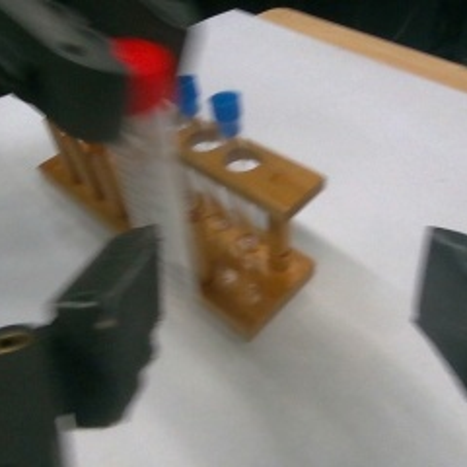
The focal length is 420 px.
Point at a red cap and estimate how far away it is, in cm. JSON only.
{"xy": [141, 53], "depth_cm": 9.5}
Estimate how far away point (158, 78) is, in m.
0.094
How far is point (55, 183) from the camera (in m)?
0.344
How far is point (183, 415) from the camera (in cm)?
22.6
